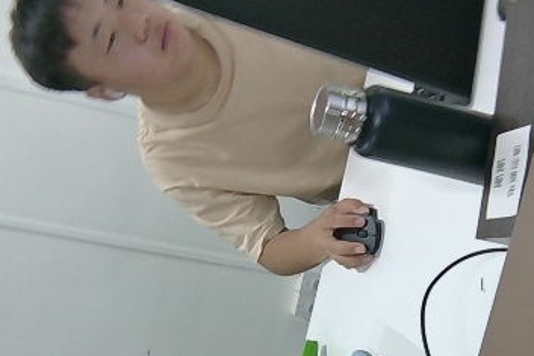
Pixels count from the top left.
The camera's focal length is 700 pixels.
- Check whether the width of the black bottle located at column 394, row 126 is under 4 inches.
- yes
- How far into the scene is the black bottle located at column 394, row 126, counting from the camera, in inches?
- 24.8 inches, roughly.
